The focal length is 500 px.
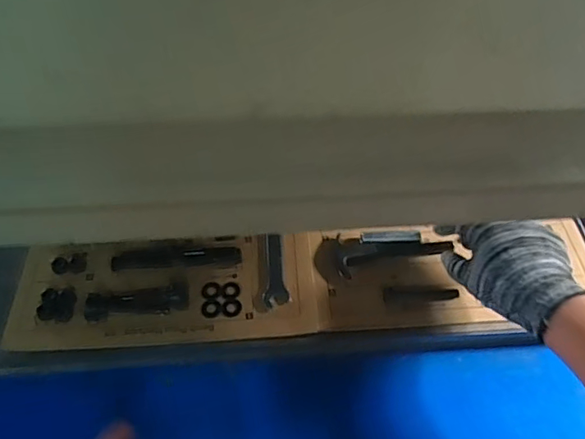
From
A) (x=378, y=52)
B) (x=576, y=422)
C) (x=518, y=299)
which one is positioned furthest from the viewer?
(x=576, y=422)

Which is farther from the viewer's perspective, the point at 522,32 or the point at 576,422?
the point at 576,422

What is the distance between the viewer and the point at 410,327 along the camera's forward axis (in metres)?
0.52

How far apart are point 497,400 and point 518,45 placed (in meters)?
0.44

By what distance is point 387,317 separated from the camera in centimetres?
52.0

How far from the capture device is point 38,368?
0.51 metres

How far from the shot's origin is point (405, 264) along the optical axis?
21.67 inches

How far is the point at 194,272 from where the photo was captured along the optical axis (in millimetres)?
552

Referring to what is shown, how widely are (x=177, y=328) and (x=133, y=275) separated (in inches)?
3.41

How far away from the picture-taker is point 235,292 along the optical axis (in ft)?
1.76

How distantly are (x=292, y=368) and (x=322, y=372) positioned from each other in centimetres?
3.0

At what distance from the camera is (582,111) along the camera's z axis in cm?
15.8

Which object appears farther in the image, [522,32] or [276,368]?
[276,368]

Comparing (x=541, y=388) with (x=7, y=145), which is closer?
(x=7, y=145)

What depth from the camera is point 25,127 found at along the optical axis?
153 mm

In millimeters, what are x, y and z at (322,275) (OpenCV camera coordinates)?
(32, 60, 544)

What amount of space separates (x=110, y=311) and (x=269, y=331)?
0.551 ft

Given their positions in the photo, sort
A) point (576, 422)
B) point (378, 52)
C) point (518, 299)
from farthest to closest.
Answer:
point (576, 422) → point (518, 299) → point (378, 52)

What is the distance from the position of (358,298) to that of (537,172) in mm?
372

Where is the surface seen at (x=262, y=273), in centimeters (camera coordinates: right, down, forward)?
(-3.3, 5.9, 54.6)

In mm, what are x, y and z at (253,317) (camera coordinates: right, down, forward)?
(-40, 101, 516)

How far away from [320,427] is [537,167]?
38.4 centimetres

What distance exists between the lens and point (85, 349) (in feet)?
1.65
